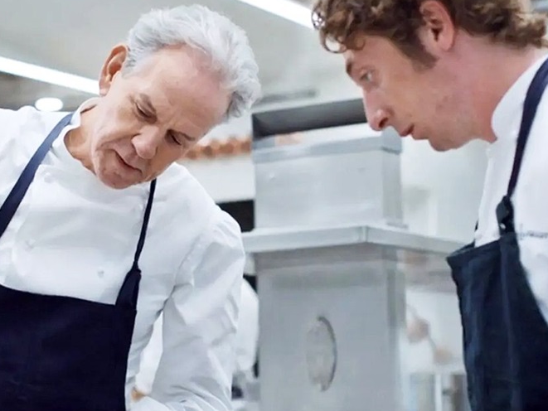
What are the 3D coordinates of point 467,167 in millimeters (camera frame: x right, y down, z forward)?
(1116, -218, 6266)

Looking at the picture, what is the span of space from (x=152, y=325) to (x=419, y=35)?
63 cm

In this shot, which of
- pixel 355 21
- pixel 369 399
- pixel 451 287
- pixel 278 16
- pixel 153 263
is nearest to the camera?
pixel 355 21

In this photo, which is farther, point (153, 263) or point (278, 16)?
point (278, 16)

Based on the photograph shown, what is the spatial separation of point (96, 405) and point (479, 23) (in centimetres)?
74

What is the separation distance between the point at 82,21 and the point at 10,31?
37cm

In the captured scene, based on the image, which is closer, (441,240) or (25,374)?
(25,374)

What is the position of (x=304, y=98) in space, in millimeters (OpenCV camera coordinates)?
(187, -654, 6598)

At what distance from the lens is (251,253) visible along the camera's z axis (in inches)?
84.4

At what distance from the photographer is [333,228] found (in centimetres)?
200

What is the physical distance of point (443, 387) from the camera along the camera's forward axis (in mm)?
2510

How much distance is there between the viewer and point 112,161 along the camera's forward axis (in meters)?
1.54

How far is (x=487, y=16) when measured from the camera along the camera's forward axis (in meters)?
1.32

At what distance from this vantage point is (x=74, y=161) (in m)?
1.64

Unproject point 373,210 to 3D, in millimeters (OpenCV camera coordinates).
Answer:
(202, 9, 2203)

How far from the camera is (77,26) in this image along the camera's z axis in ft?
16.6

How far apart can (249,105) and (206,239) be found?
22cm

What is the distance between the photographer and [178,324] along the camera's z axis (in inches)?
63.6

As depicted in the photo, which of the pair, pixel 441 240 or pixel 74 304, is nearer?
pixel 74 304

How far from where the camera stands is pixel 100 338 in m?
1.54

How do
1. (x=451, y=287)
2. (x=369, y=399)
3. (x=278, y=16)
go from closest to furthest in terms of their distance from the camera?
1. (x=369, y=399)
2. (x=451, y=287)
3. (x=278, y=16)

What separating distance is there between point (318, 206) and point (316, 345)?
30 cm

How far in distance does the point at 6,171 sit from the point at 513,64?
76 cm
